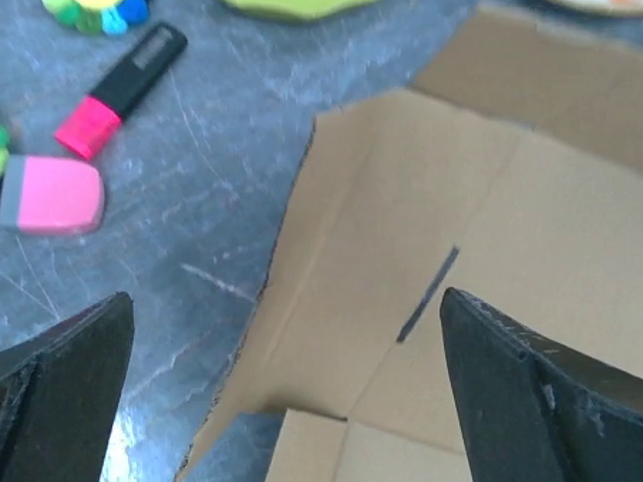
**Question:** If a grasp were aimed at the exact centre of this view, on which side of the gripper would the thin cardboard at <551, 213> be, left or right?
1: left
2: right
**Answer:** 2

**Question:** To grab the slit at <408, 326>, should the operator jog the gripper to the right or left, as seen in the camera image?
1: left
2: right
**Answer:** 2

